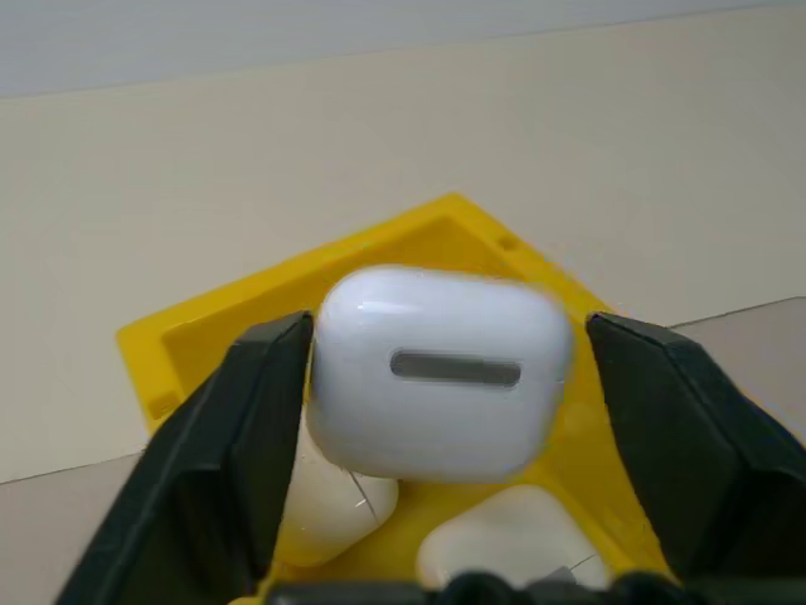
3 in wide hole, the white case at x=435, y=372 pass or not
(yes/no)
yes
